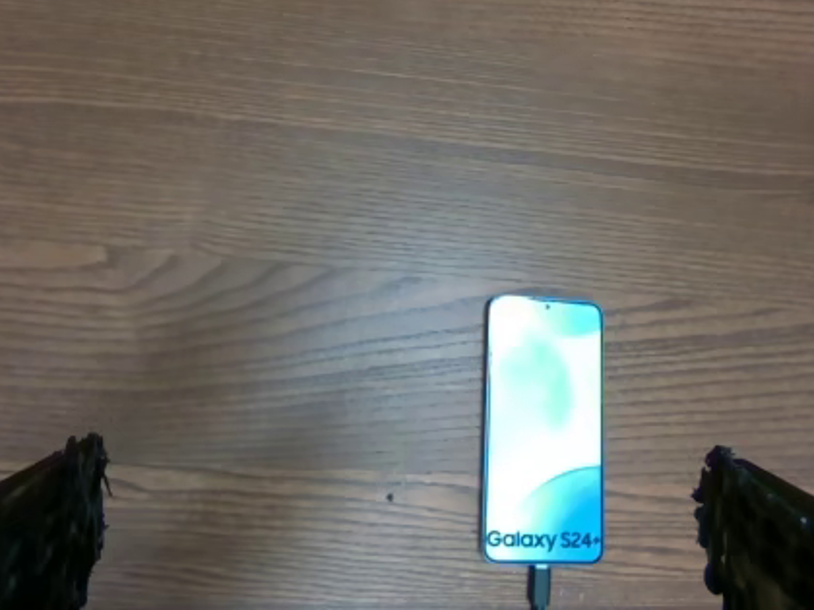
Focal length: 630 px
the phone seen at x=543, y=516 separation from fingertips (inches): 12
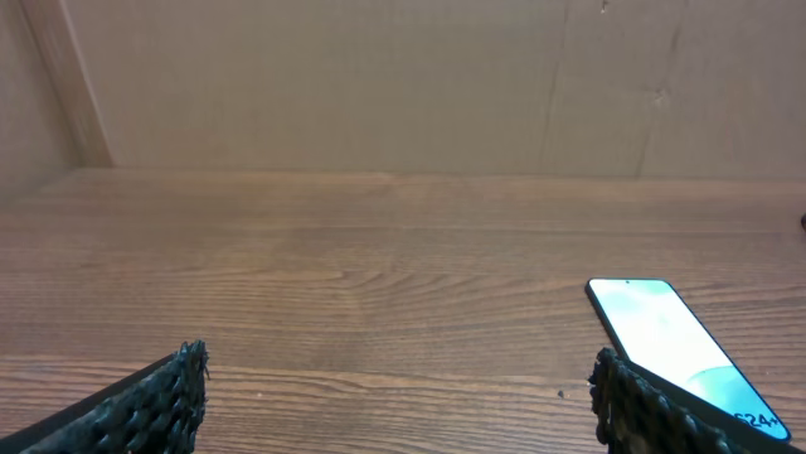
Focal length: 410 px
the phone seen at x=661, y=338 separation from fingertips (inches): 12
